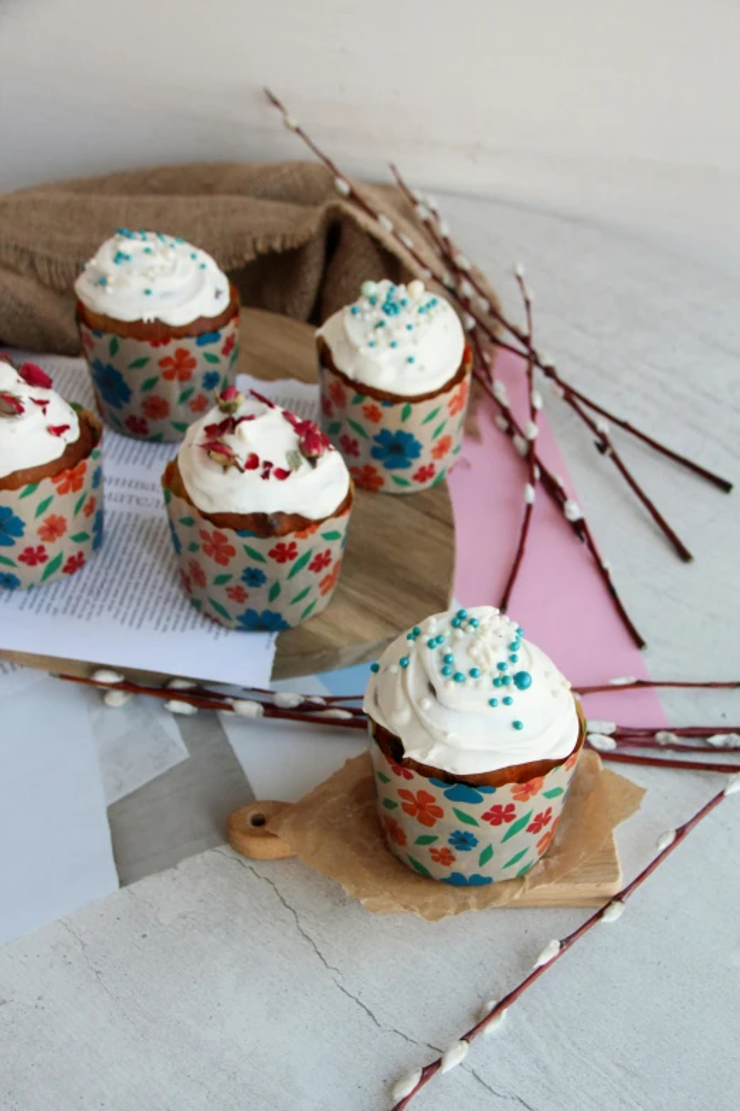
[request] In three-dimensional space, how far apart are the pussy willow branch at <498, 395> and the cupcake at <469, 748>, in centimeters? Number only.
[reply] 32.0
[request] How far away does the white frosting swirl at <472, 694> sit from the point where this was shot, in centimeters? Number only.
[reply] 60.7
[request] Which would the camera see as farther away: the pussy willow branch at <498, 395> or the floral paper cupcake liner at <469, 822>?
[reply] pussy willow branch
